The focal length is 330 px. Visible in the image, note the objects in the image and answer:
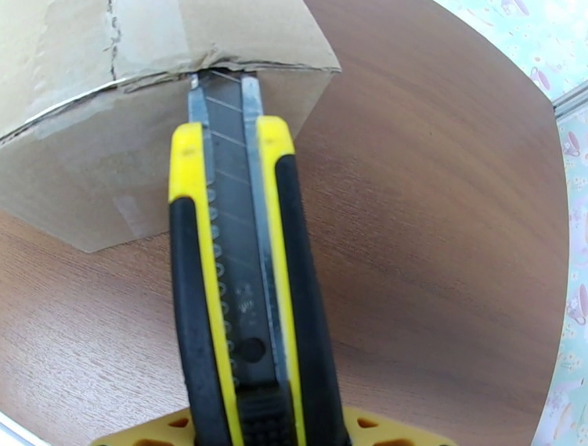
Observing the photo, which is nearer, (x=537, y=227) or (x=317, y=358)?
(x=317, y=358)

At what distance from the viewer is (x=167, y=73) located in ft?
0.247

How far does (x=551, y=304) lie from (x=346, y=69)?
1.275ft

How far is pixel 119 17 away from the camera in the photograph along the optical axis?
0.076 metres

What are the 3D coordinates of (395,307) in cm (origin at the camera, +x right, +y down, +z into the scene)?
(8.3, 6.7, 25.3)

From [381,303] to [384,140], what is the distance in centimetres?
14.6

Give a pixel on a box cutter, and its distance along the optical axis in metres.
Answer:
[241,301], 0.065 metres

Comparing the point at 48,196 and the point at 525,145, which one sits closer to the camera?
the point at 48,196

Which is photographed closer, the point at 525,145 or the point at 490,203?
the point at 490,203

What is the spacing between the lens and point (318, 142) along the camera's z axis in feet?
0.883

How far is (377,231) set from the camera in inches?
10.40

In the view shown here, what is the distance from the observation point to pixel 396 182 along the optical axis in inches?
11.07

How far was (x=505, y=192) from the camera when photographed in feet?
1.072

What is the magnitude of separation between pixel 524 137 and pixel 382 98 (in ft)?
0.856

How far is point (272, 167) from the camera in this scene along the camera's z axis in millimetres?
71

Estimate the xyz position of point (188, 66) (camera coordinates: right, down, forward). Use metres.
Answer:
(-0.027, -0.042, 0.077)

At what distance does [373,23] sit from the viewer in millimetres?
335
